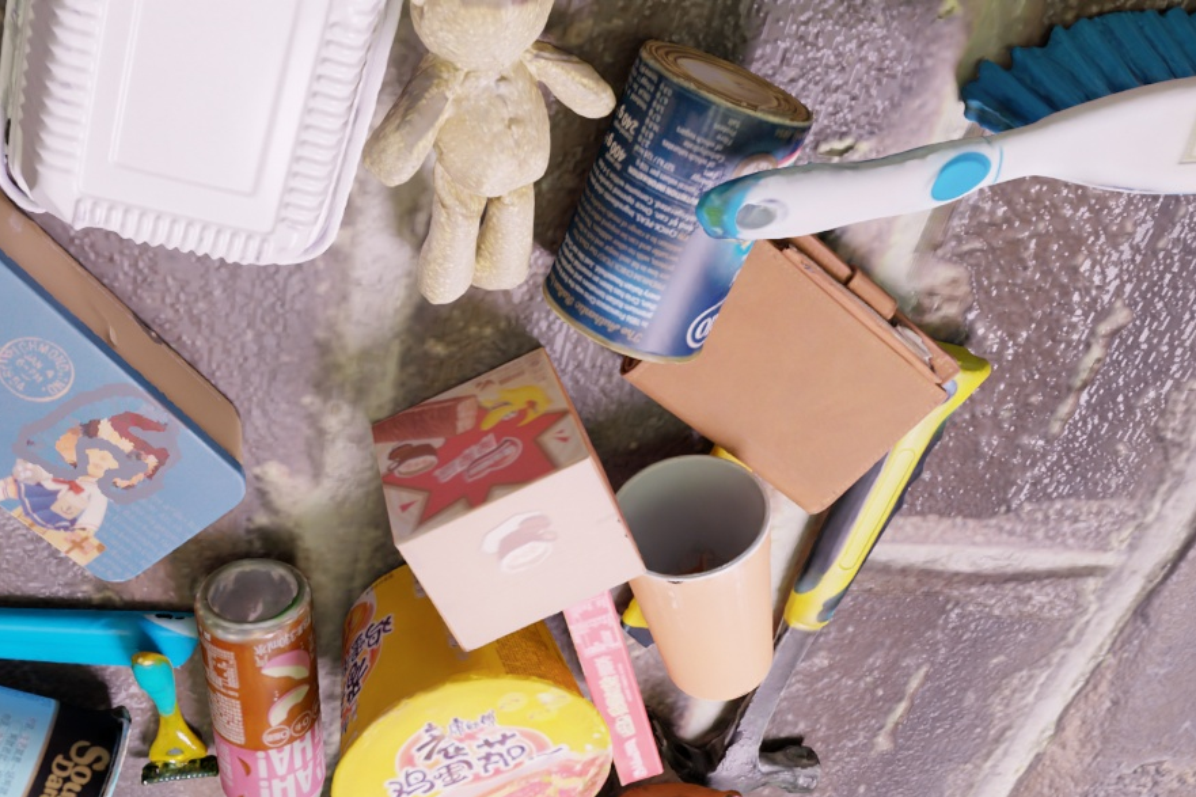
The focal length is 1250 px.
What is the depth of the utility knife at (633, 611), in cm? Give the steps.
Edges: (732, 454), (630, 638)
Real size parallel to the image plane ≈ 11.3 cm
Apparent size = sqrt((732 - 630)^2 + (638 - 454)^2) = 210 px
Distance = focal length * real size / apparent size = 1250 * 11.3 / 210 = 67.3 cm
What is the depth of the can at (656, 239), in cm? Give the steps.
Edges: (742, 67), (602, 346)
Real size parallel to the image plane ≈ 12.8 cm
Apparent size = sqrt((742 - 602)^2 + (346 - 67)^2) = 312 px
Distance = focal length * real size / apparent size = 1250 * 12.8 / 312 = 51.3 cm
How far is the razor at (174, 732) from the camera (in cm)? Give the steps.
Edges: (160, 653), (173, 781)
Real size parallel to the image plane ≈ 6.7 cm
Apparent size = sqrt((173 - 160)^2 + (781 - 653)^2) = 129 px
Distance = focal length * real size / apparent size = 1250 * 6.7 / 129 = 64.9 cm
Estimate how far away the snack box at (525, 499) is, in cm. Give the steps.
Edges: (447, 389), (552, 616)
Real size parallel to the image plane ≈ 11.6 cm
Apparent size = sqrt((552 - 447)^2 + (616 - 389)^2) = 250 px
Distance = focal length * real size / apparent size = 1250 * 11.6 / 250 = 58.0 cm
